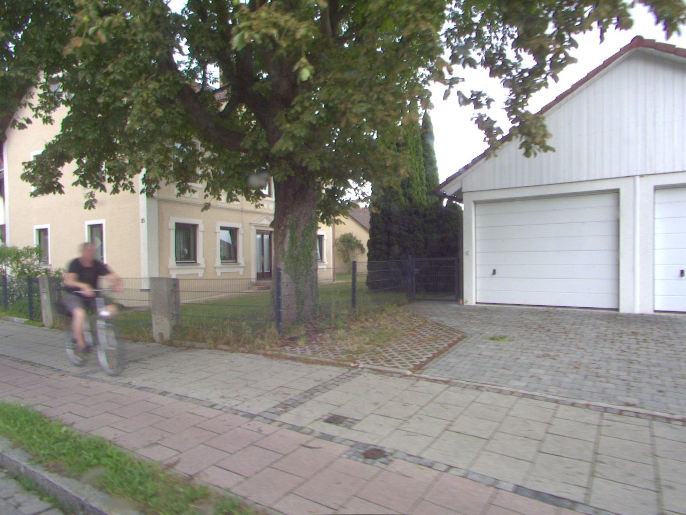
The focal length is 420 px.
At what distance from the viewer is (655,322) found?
700 centimetres

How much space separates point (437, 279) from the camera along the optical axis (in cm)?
1326

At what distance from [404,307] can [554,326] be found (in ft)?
11.2

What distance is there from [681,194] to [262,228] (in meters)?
14.5

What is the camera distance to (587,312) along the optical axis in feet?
26.4

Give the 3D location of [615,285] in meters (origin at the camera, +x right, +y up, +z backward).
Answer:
(5.30, -0.53, -7.97)

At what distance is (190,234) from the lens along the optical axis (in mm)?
15873

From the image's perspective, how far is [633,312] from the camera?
7671 mm

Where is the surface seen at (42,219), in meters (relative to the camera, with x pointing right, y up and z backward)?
(-11.95, 1.46, -17.28)

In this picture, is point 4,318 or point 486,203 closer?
point 486,203

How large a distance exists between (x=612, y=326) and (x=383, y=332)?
3804mm

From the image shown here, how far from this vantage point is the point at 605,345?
5.72m

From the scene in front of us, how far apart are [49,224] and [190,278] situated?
6.67 m

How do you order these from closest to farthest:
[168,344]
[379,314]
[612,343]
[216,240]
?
[612,343] < [168,344] < [379,314] < [216,240]

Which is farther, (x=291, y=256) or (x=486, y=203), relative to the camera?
(x=486, y=203)

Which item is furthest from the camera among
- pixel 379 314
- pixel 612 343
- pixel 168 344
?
pixel 379 314

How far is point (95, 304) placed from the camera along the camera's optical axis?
19.3 ft

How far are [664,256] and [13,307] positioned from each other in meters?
15.4

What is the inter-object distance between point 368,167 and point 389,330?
2.72 m

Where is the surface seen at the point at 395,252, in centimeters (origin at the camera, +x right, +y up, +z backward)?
(176, 16, -1395)

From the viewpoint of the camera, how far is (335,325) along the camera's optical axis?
7.49 m

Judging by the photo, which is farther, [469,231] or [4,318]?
[4,318]

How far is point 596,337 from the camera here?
6.15 m
